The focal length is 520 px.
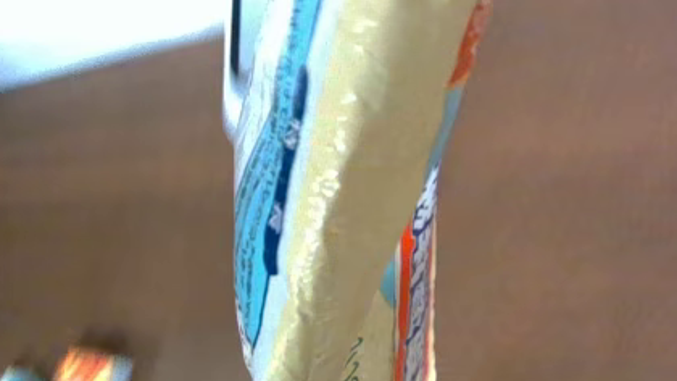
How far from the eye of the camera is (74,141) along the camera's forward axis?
19.31 inches

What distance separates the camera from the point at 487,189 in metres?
0.302

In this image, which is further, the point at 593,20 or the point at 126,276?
the point at 126,276

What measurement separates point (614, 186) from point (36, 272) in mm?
453

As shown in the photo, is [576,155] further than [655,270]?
Yes

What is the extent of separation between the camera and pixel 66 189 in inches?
18.48

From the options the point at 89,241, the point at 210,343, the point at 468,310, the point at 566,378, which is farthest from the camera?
the point at 89,241

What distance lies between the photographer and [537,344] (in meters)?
0.262

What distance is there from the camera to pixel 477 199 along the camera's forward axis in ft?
0.989

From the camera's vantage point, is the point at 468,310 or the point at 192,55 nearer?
the point at 468,310

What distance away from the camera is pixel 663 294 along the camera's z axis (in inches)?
9.82

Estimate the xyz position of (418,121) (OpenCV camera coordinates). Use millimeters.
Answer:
(11, -9, 74)

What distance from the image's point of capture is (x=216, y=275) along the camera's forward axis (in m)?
0.359

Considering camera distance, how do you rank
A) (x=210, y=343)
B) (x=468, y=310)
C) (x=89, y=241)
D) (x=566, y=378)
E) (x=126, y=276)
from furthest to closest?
(x=89, y=241) > (x=126, y=276) > (x=210, y=343) > (x=468, y=310) > (x=566, y=378)

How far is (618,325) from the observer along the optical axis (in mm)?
252

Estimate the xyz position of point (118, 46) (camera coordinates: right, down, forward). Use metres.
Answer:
(-0.216, -0.142, 0.502)

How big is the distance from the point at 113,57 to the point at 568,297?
454 millimetres

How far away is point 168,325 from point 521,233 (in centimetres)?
24.2

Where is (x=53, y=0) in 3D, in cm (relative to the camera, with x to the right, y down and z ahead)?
(-25.3, -16.9, 45.0)

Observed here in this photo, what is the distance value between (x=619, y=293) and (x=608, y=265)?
0.54 inches

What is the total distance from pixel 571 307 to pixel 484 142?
0.102 m

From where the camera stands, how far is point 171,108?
0.443 meters

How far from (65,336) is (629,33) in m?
0.442
